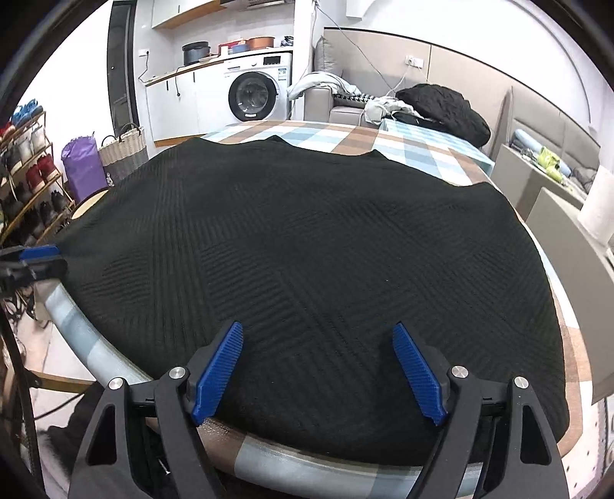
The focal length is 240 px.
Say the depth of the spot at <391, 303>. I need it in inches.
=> Approximately 5.4 in.
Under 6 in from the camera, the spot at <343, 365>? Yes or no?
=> yes
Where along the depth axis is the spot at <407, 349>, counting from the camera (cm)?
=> Roughly 9.4 cm.
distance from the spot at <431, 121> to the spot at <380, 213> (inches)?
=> Approximately 65.8 in.
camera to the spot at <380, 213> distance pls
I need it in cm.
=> Roughly 20.3 cm from the viewpoint.
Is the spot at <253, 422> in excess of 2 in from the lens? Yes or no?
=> yes
